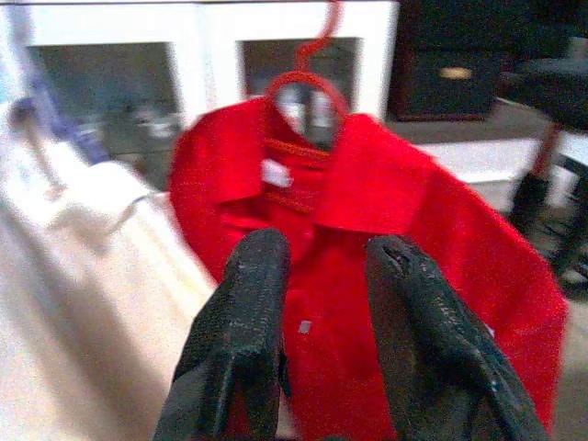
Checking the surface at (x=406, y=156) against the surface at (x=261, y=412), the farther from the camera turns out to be the surface at (x=406, y=156).
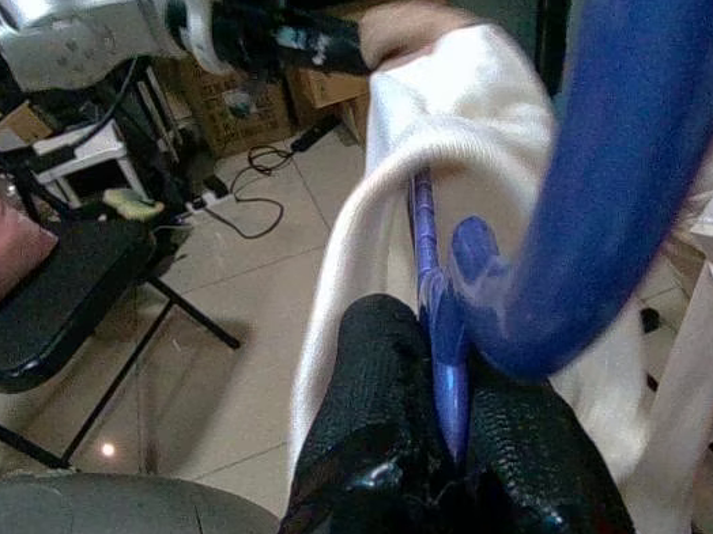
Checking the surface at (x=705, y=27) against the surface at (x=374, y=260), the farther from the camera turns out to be the surface at (x=374, y=260).
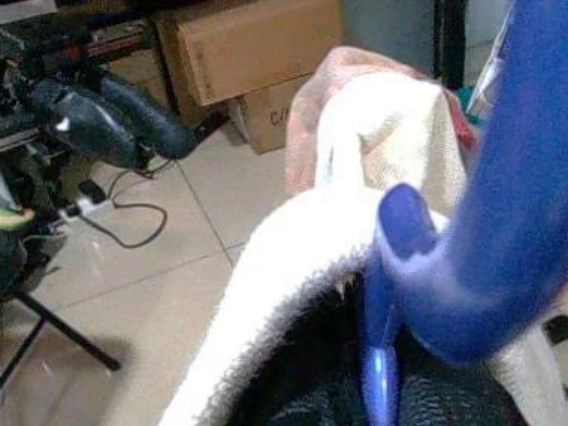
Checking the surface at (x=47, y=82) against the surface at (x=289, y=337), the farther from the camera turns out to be the surface at (x=47, y=82).
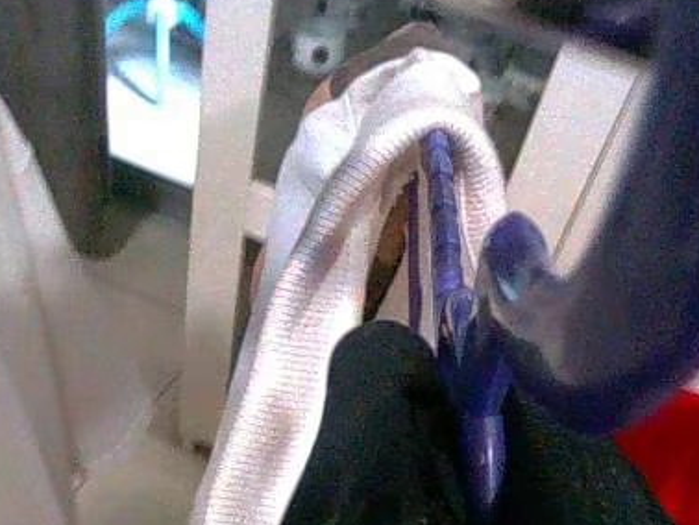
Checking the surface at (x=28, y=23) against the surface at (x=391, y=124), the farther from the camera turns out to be the surface at (x=28, y=23).
